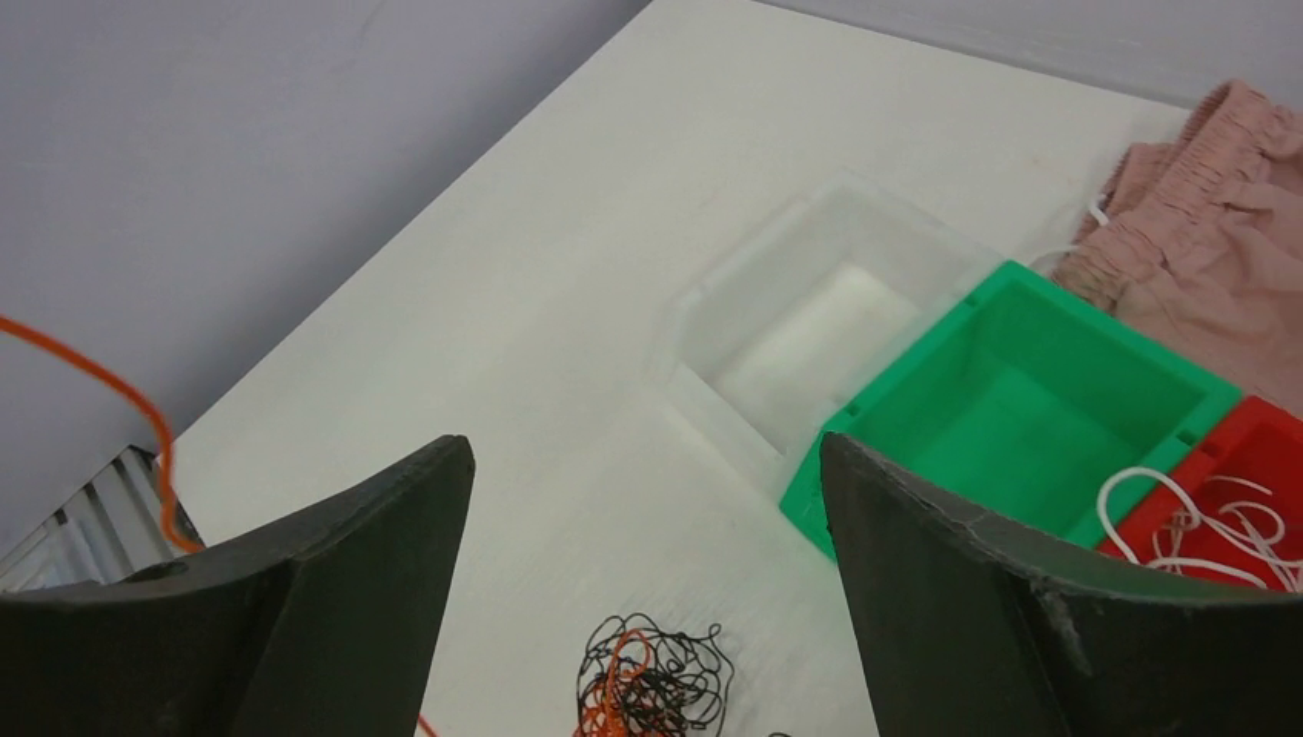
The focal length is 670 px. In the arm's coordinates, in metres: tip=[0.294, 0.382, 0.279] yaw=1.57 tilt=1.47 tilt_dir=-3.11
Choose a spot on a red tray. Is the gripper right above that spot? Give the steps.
Red tray: at (1251, 449)
Spot straight below the gripper: (776, 655)
Offset right in the picture: about 0.228 m
Offset up in the picture: about 0.066 m
Picture right, in the arm's axes = (cos(yaw), sin(yaw)) = (cos(1.57), sin(1.57)) = (0.001, 1.000)
Picture up, in the arm's axes = (-sin(yaw), cos(yaw)) = (-1.000, 0.001)
Move = offset right * picture right + offset up * picture up = 0.228 * (0.001, 1.000) + 0.066 * (-1.000, 0.001) = (-0.066, 0.228) m
Goal = tip + move = (0.294, 0.382) + (-0.066, 0.228) = (0.228, 0.610) m
Distance to move = sqrt((-0.066)^2 + 0.228^2) = 0.237 m
Lined up (within 0.02 m)? 0.237 >= 0.02, so no
